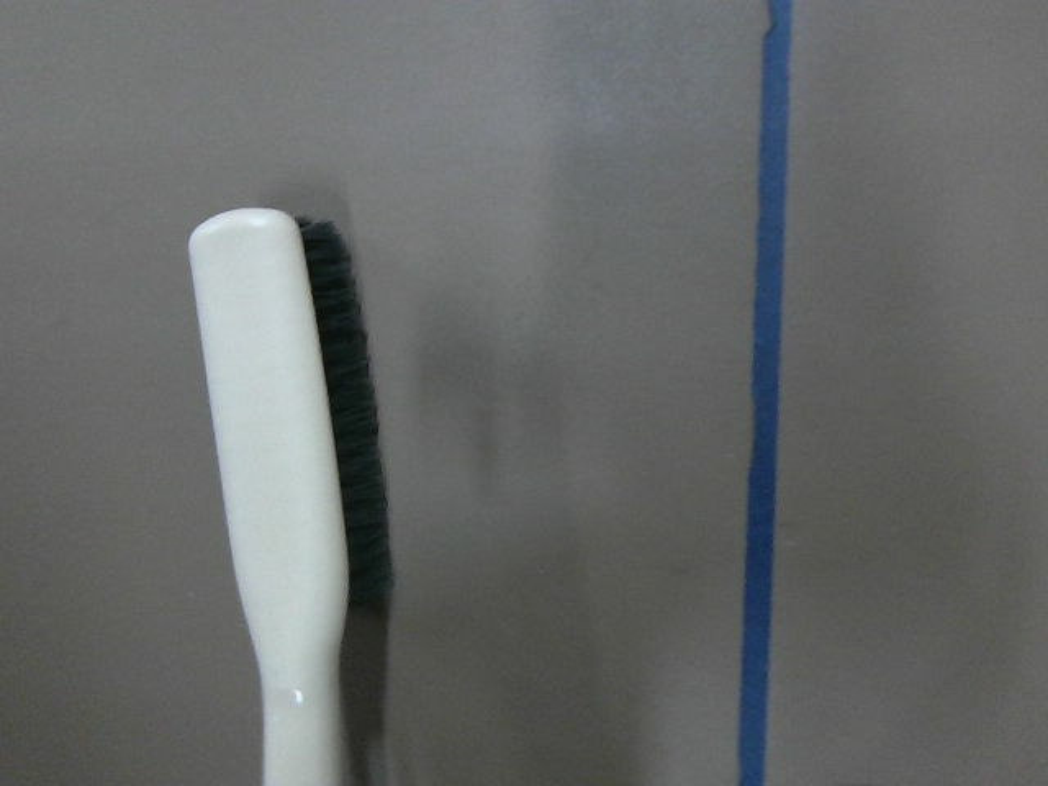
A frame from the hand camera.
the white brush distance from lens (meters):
0.251
